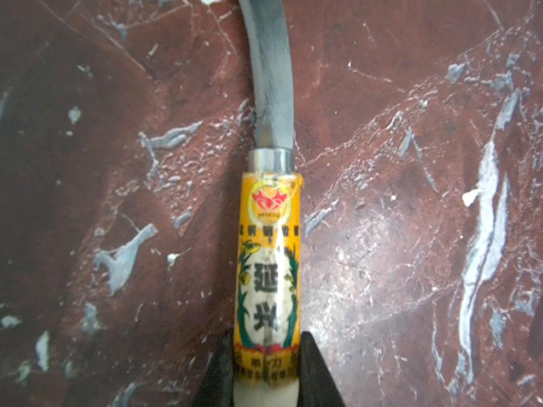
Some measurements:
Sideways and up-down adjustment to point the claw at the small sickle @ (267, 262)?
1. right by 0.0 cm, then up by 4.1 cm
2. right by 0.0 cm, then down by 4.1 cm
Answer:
1
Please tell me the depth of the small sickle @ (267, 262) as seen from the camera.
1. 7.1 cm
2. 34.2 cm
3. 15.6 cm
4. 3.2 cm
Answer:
1
